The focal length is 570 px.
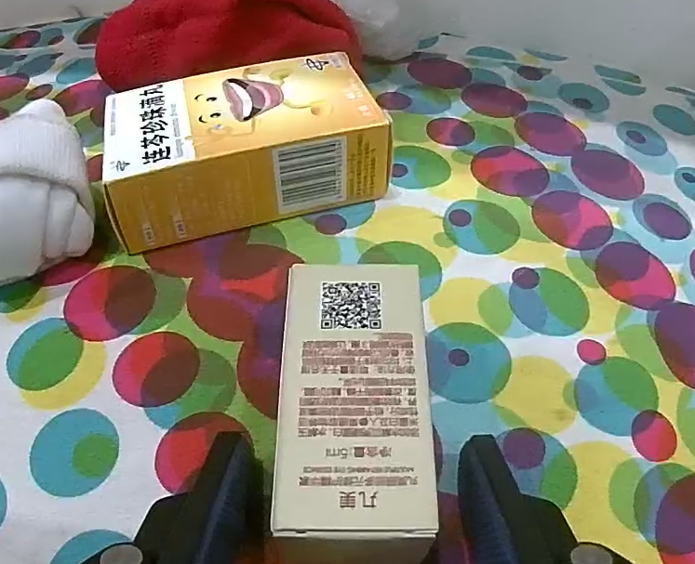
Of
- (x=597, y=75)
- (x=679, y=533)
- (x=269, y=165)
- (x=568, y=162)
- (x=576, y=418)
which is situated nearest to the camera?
(x=679, y=533)

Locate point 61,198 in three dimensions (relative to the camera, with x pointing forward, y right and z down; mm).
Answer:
(144, -79, -24)

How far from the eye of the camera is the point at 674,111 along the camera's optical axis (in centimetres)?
22.8

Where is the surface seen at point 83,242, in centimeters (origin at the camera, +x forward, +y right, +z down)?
(15.6, -7.8, -1.2)

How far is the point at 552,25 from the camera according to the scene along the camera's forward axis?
0.817 feet

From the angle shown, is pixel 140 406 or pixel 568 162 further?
pixel 568 162

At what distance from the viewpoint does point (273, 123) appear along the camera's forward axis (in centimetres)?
16.1

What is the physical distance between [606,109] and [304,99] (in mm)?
139

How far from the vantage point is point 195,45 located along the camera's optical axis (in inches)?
7.33

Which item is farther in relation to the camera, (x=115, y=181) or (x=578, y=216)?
(x=578, y=216)

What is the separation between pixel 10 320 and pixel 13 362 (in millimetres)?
16

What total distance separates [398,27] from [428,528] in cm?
21.0

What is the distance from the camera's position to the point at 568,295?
0.16m

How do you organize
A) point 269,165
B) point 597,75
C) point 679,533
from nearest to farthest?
point 679,533 < point 269,165 < point 597,75

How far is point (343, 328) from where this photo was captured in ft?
0.37

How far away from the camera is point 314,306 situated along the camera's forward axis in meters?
0.12

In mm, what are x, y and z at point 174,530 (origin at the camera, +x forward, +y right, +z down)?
(82, -28, 39)

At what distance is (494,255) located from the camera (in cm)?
16.6

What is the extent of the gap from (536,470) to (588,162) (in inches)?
4.96

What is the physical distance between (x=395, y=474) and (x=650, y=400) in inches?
3.19

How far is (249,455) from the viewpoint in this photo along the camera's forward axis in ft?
0.37

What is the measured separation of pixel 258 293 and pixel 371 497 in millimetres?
78
